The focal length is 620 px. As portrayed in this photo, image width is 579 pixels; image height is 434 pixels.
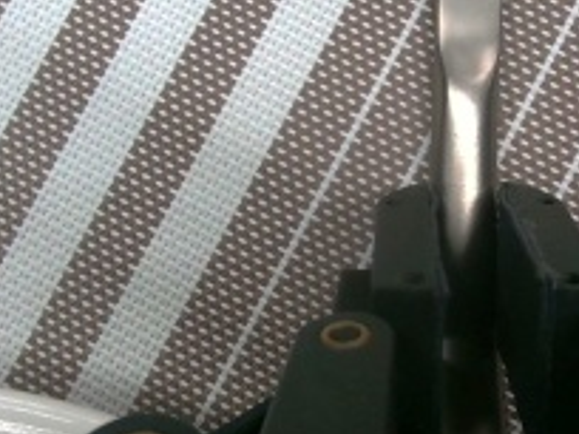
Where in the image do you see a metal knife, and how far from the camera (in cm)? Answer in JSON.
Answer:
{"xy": [475, 75], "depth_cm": 9.1}

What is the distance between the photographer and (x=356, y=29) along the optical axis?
112 mm

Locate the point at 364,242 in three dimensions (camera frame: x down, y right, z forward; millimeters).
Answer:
(5, 14, 112)

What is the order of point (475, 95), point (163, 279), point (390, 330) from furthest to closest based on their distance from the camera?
point (163, 279), point (475, 95), point (390, 330)

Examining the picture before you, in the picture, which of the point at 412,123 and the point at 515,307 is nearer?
the point at 515,307

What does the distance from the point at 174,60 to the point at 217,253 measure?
0.04 m

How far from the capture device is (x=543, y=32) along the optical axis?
10.6 centimetres

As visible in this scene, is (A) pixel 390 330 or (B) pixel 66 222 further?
(B) pixel 66 222

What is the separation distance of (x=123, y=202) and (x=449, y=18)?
0.07 metres

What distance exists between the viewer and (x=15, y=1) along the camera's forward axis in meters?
0.12

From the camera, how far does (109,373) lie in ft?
0.39

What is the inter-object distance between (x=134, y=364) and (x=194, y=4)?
0.07 m

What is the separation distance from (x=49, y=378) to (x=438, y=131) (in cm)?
8.3

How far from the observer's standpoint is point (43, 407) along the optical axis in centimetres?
8.6

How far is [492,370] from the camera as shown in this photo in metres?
0.09

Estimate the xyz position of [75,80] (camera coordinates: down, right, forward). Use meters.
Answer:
(-0.025, -0.038, 0.122)

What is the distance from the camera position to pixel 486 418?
0.09 m

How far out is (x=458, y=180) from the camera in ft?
0.29
